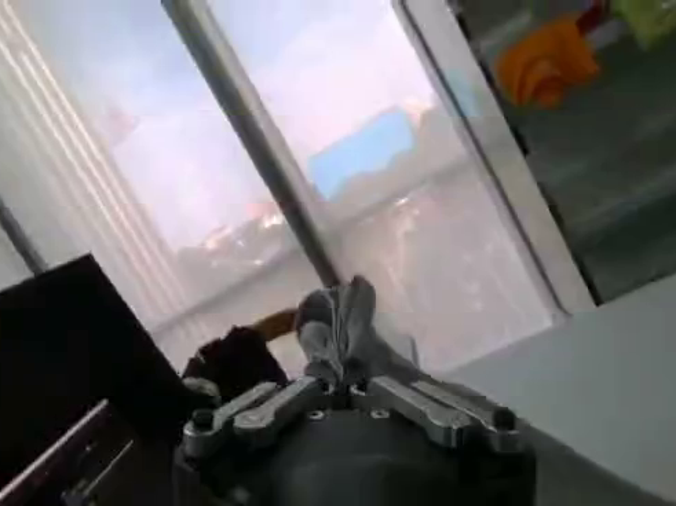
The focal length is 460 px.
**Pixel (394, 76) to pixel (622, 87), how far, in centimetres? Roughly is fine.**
Straight line: 70 centimetres.

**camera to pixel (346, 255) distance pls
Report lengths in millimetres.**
Maybe 1833 millimetres.

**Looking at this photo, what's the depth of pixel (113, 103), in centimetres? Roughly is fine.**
It's about 184 centimetres away.

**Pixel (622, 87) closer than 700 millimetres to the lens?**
No

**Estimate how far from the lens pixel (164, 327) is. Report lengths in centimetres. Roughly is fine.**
It's about 202 centimetres away.

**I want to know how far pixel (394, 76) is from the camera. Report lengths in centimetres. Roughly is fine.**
165 centimetres from the camera.

